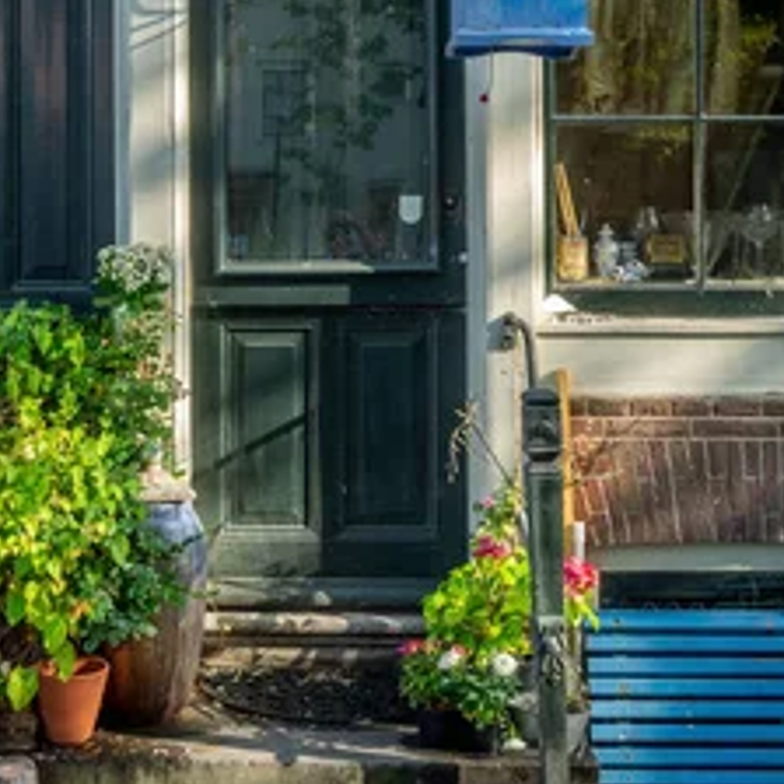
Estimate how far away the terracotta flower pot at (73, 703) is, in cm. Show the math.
Opposite edges: (79, 660), (79, 748)
Real size ≈ 23.7 cm
Size in the image = 748 - 660 = 88 px
Focal length ≈ 1760 px
Depth = focal length * real size / size in the image = 1760 * 23.7 / 88 = 474.0 cm
